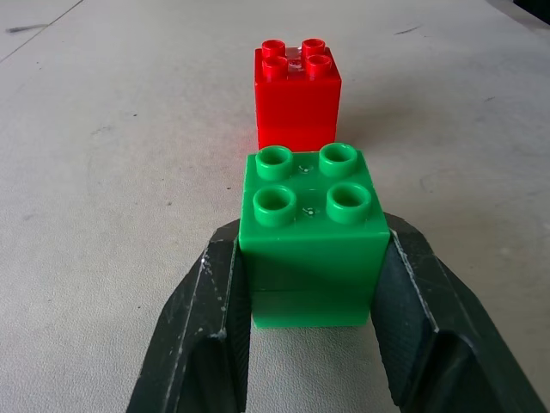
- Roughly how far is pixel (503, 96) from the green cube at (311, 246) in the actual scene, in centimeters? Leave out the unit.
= 17.6
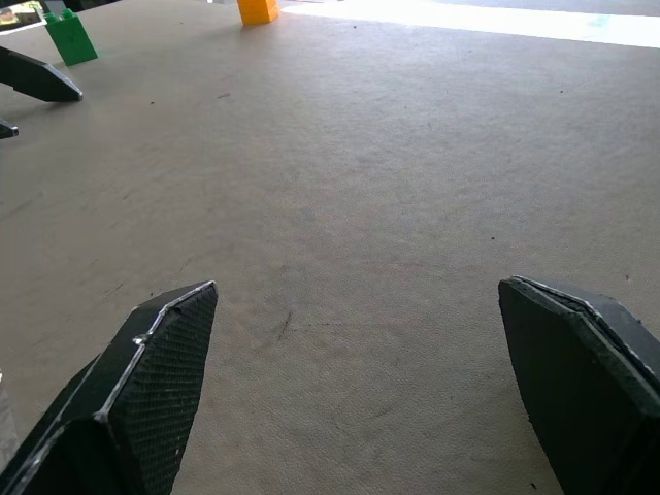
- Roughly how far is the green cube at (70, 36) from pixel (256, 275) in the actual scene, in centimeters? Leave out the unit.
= 38.3
